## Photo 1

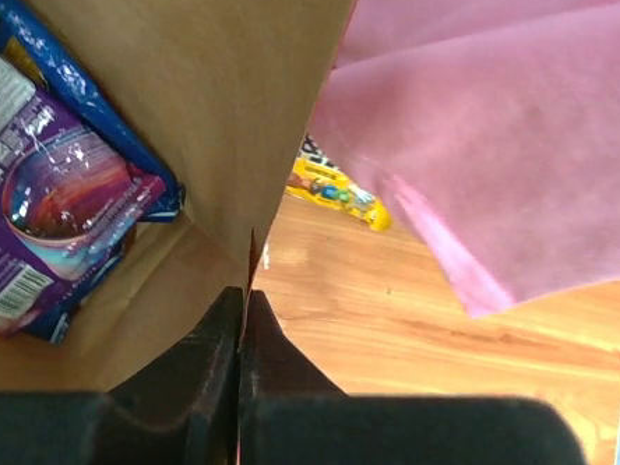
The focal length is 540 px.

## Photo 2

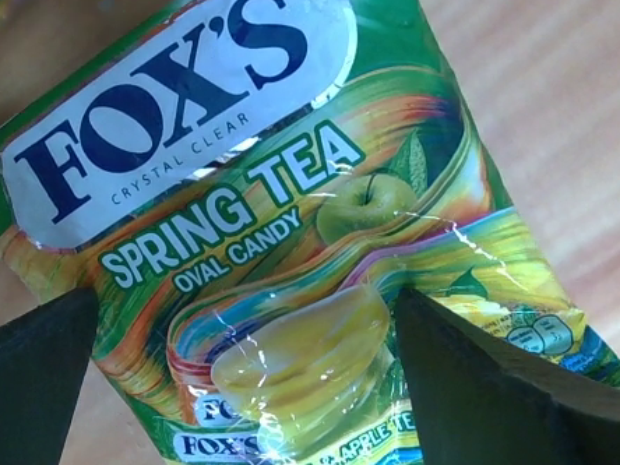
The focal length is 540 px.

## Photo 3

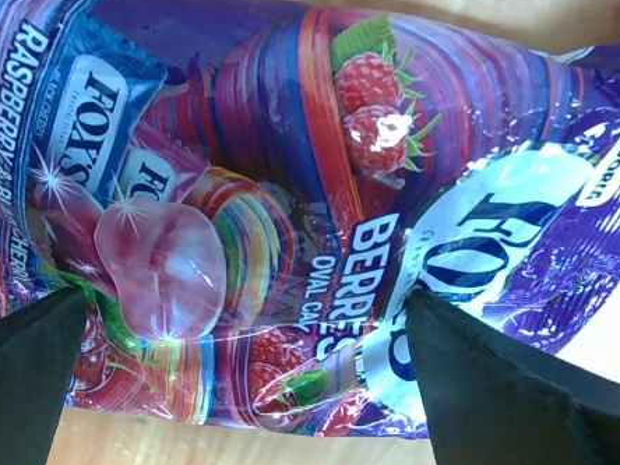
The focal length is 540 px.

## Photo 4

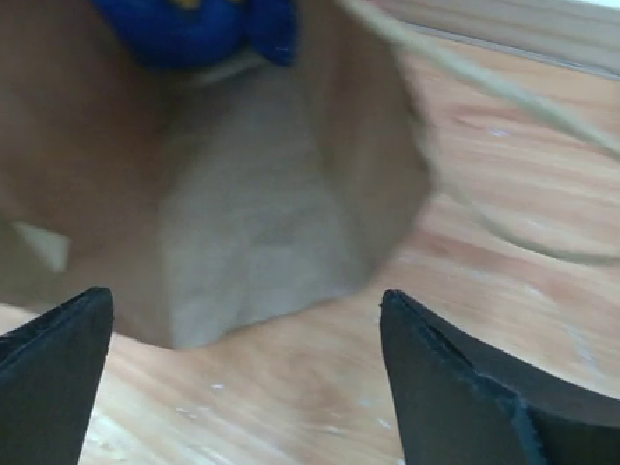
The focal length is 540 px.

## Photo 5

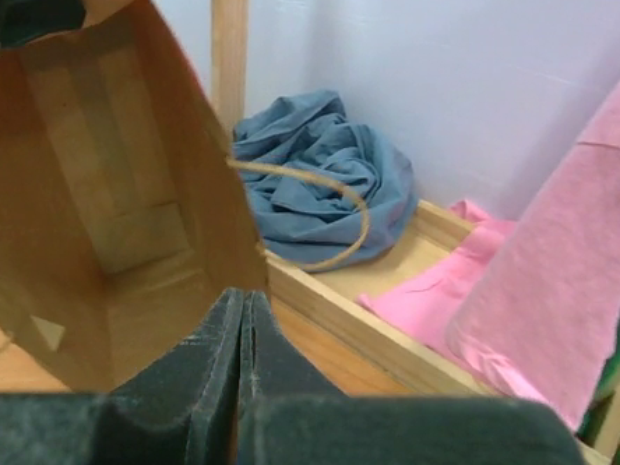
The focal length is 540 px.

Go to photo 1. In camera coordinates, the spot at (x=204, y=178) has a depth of 0.263 m.
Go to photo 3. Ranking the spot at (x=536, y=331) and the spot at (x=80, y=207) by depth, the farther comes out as the spot at (x=536, y=331).
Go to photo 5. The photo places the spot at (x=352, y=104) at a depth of 0.783 m.
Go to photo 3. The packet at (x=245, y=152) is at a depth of 0.105 m.
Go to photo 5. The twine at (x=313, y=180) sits 0.672 m from the camera.
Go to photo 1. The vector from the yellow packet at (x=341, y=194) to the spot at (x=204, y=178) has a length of 0.158 m.
